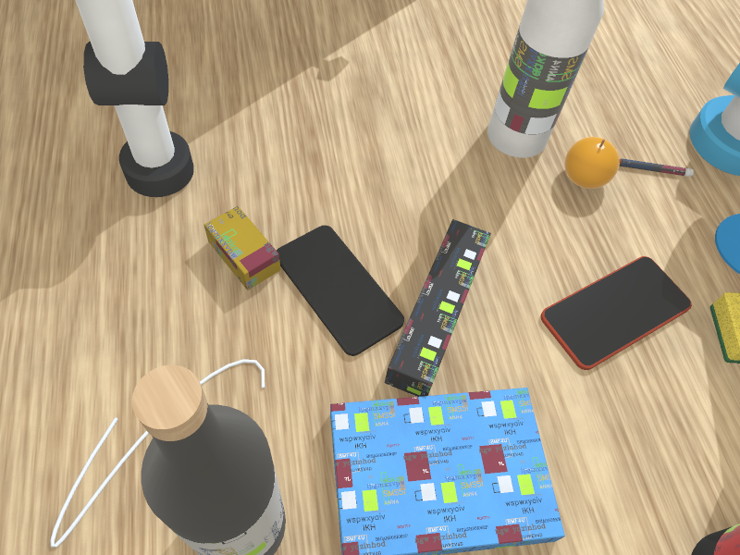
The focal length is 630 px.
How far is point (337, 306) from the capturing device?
642mm

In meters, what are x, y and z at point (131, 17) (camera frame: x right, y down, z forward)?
(-0.205, -0.224, 0.545)

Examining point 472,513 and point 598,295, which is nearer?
point 472,513

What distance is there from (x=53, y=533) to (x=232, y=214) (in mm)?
332

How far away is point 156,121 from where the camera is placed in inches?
25.20

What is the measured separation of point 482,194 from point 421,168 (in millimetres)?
79

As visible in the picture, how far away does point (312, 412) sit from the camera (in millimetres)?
592

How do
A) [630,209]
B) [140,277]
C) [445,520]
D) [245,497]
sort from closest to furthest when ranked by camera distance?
1. [245,497]
2. [445,520]
3. [140,277]
4. [630,209]

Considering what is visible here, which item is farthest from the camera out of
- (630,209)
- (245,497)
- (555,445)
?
(630,209)

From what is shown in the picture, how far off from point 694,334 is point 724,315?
0.034m

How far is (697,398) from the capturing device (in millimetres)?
625

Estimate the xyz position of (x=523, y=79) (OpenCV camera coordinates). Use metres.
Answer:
(0.165, -0.214, 0.686)

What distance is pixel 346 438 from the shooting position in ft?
1.812

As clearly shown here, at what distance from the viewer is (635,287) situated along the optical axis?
0.678 meters

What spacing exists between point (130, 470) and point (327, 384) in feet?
0.619

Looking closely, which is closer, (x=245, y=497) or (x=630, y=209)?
(x=245, y=497)

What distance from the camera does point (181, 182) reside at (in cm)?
70.5

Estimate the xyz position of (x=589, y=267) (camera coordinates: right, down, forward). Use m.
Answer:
(0.242, -0.011, 0.698)

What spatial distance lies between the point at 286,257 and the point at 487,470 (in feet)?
0.962

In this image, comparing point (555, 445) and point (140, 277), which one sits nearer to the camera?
point (555, 445)

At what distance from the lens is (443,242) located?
2.149 feet

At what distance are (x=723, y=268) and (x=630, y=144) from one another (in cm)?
19.4

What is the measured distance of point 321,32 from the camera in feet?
2.862
